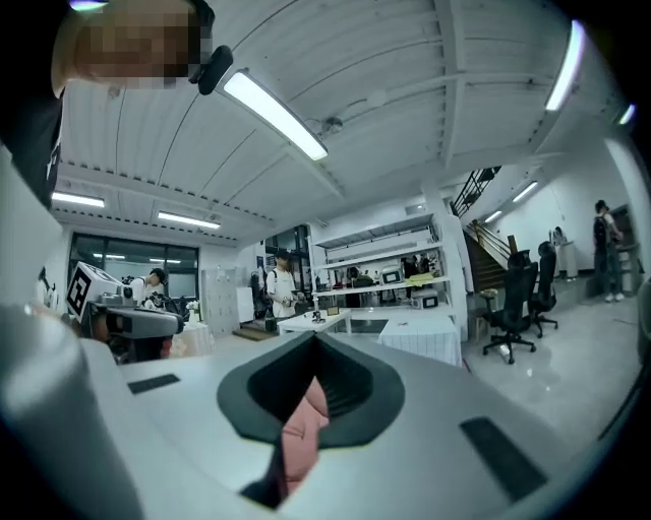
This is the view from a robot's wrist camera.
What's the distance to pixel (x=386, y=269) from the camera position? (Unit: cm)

The depth of pixel (x=386, y=269) is 206 cm.

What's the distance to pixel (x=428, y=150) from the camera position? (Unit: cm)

The depth of pixel (x=428, y=150) is 176 cm.

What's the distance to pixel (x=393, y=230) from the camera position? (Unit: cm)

The depth of pixel (x=393, y=230) is 223 cm.

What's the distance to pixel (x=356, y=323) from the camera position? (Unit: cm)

The depth of pixel (x=356, y=323) is 291 cm.

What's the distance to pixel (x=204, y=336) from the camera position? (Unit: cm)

The depth of pixel (x=204, y=336) is 144 cm.

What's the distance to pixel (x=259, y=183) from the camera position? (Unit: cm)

The depth of pixel (x=259, y=183) is 223 cm.

